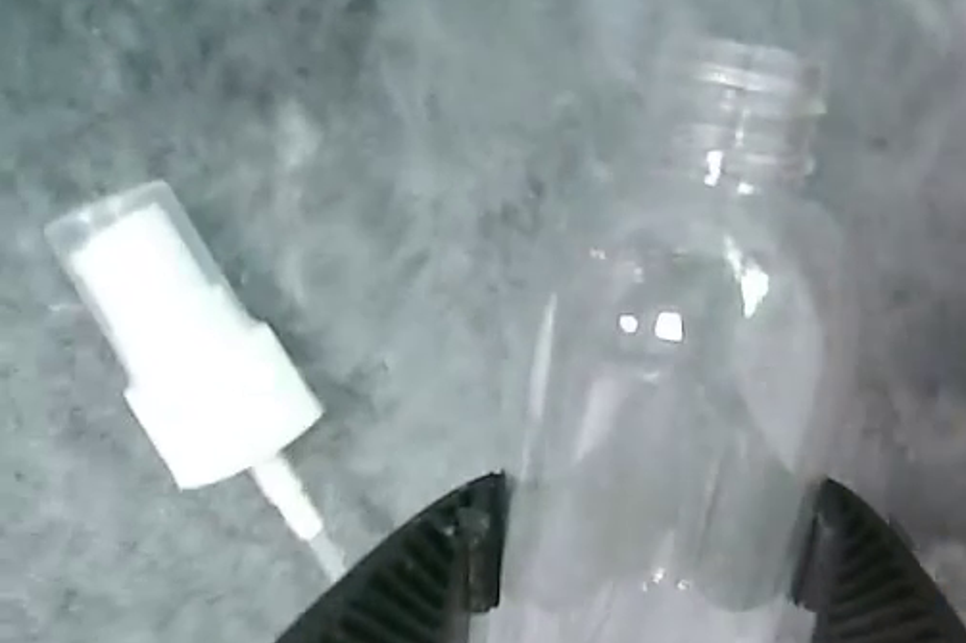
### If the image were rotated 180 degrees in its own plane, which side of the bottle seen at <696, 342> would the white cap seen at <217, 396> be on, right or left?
right

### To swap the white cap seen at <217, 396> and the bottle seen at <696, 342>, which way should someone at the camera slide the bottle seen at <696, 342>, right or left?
left

